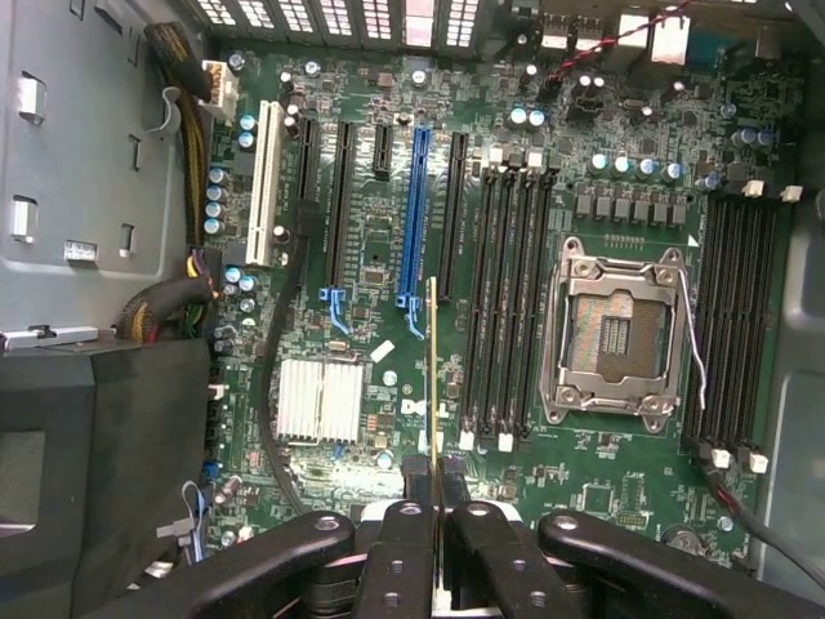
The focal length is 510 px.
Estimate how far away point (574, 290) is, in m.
0.275
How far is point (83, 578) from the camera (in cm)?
17.1
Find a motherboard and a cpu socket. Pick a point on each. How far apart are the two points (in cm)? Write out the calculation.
Motherboard: at (536, 235), depth ≈ 27.8 cm
Cpu socket: at (614, 332), depth ≈ 27.8 cm
Difference across the image ≈ 6.8 cm
Depth difference = 27.8 − 27.8 = 0.0 cm
Distance = √(difference across the image² + depth difference²) = √(6.8² + 0.0²) = 6.8 cm
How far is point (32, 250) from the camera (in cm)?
16.6
